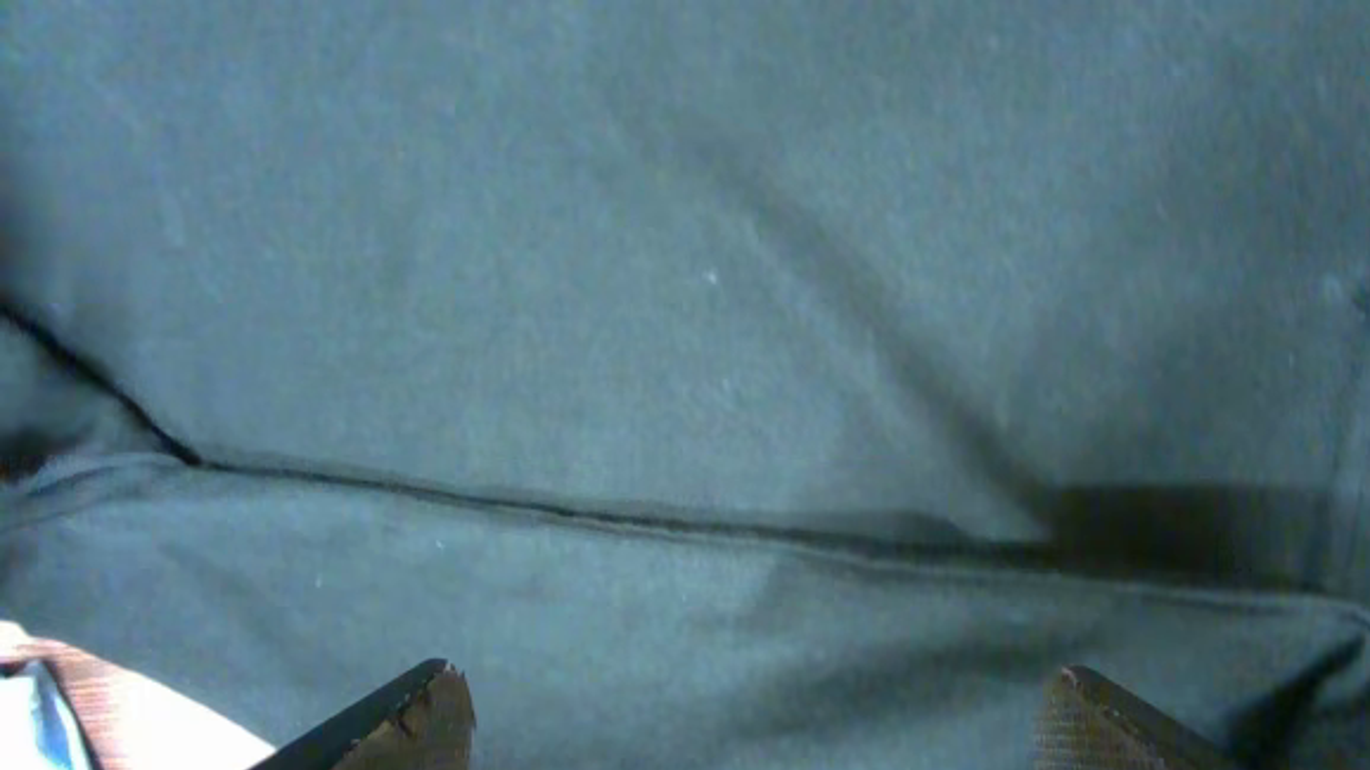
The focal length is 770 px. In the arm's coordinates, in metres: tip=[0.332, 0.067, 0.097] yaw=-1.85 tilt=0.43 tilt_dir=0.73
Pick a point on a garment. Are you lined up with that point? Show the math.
Garment: pixel (771, 368)
Going straight down, the gripper lands at: (909, 481)
Offset right in the image ≈ -0.037 m
Offset up in the image ≈ 0.027 m
Image right, in the arm's axes = (cos(yaw), sin(yaw)) = (cos(-1.85), sin(-1.85)) = (-0.276, -0.961)
Image up, in the arm's axes = (-sin(yaw), cos(yaw)) = (0.961, -0.276)
Move = offset right × image right + offset up × image up = -0.037 × (-0.276, -0.961) + 0.027 × (0.961, -0.276) = (0.036, 0.028) m
New position = tip + move = (0.332, 0.067) + (0.036, 0.028) = (0.368, 0.095) m
Length of the move = √(0.036² + 0.028²) = 0.046 m
Lined up (within 0.02 m)? 0.046 ≥ 0.02, so no
